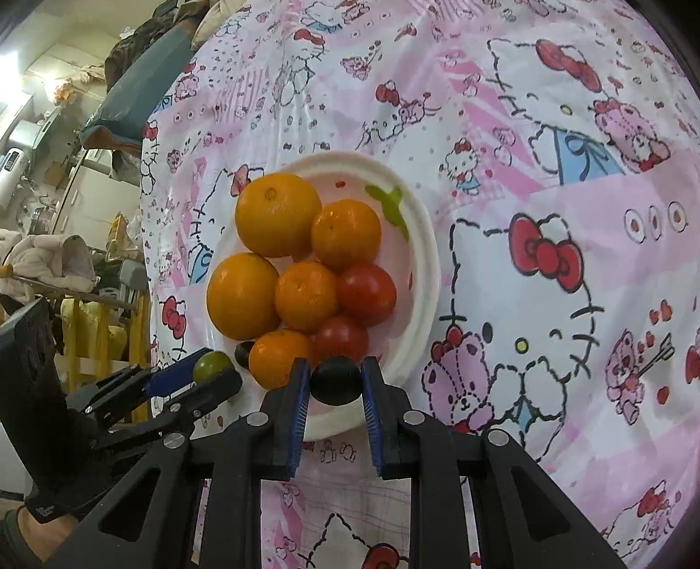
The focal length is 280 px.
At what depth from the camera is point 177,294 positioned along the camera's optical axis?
0.256 meters

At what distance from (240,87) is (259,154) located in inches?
6.66

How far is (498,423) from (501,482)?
0.077 m

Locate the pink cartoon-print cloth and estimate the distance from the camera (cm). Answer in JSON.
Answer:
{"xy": [551, 184], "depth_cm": 11.6}

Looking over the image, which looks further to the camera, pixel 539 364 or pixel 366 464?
pixel 366 464

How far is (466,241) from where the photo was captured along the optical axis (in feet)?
0.441

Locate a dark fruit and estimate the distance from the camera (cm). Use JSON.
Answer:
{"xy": [336, 380], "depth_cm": 11.5}

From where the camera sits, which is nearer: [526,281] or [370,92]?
[526,281]

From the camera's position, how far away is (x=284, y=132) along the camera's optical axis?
0.237 metres

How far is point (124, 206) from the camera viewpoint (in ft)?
5.991

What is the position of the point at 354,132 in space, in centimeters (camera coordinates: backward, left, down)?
(-19.9, -0.5, -12.1)

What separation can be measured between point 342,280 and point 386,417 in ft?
0.297

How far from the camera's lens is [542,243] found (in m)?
0.116

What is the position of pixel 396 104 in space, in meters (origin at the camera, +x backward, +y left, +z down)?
(-0.185, -0.038, -0.141)

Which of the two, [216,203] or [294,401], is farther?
[216,203]

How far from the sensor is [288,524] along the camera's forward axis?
0.155 metres

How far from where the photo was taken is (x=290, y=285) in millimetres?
165

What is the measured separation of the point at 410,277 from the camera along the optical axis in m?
0.148

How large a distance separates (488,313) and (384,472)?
93 mm
